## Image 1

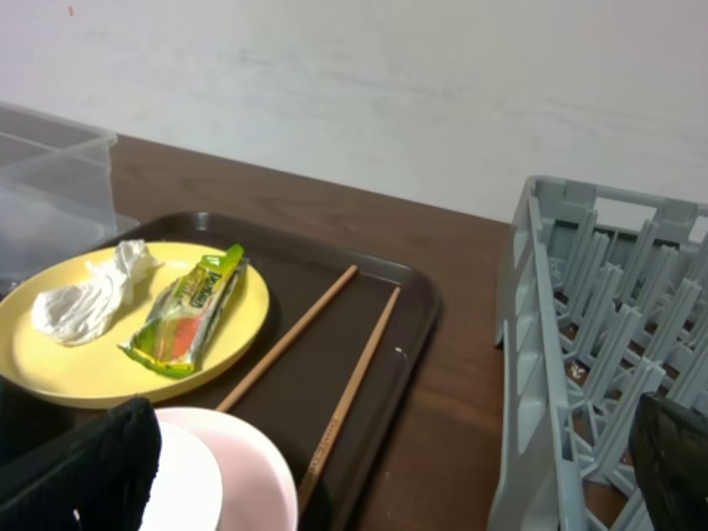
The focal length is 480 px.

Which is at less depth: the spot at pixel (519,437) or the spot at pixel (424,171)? the spot at pixel (519,437)
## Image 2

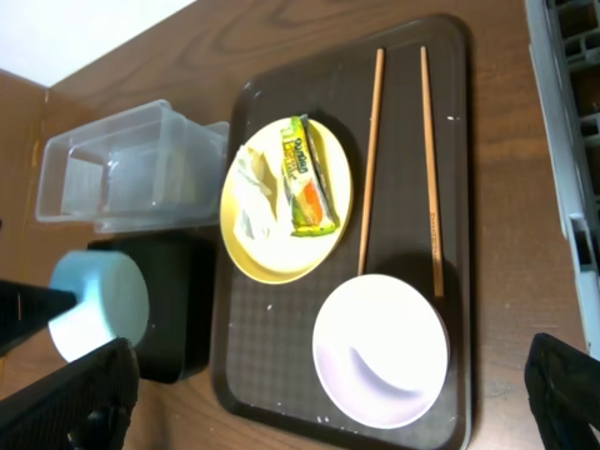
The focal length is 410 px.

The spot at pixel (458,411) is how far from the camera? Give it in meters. 0.317 m
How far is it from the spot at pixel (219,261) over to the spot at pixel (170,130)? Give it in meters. 0.167 m
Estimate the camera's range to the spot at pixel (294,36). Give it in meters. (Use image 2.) 0.502 m
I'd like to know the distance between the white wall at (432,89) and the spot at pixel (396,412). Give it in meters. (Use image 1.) 0.386 m
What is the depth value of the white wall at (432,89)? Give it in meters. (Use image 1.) 0.550 m
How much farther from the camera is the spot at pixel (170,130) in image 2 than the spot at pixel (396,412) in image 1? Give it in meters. 0.151 m
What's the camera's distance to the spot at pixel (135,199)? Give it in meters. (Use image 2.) 0.660 m
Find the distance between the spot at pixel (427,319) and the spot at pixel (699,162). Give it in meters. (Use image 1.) 0.354 m
